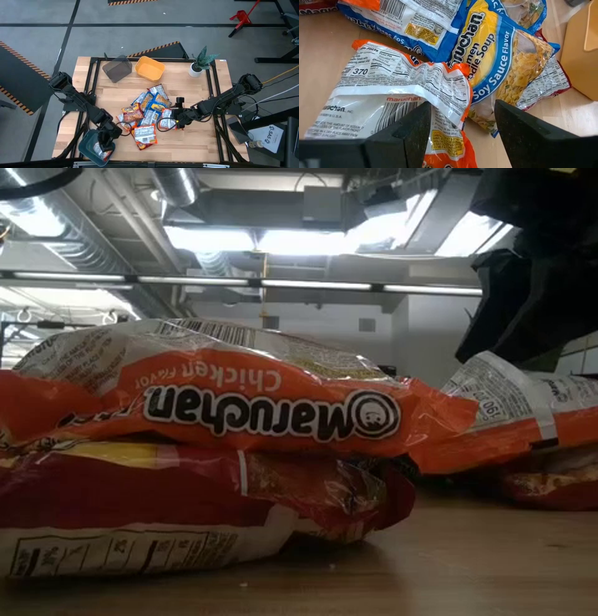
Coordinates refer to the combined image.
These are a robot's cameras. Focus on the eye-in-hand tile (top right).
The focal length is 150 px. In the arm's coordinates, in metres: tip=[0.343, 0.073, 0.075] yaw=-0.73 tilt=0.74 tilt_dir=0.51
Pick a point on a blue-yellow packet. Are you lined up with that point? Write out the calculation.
Blue-yellow packet: pixel (495, 51)
Where the gripper would land if lowered vertically: (435, 120)
Error right in the picture ~ 0.045 m
Error up in the picture ~ 0.065 m
Picture right, in the arm's axes = (cos(yaw), sin(yaw)) = (cos(-0.73), sin(-0.73)) = (0.745, -0.667)
Picture up, in the arm's axes = (-sin(yaw), cos(yaw)) = (0.667, 0.745)
Move = error right * picture right + error up * picture up = 0.045 * (0.745, -0.667) + 0.065 * (0.667, 0.745) = (0.077, 0.018) m
Goal = tip + move = (0.343, 0.073) + (0.077, 0.018) = (0.420, 0.091) m
Distance to move = sqrt(0.077**2 + 0.018**2) = 0.079 m
Lined up (within 0.02 m)? 0.079 >= 0.02, so no
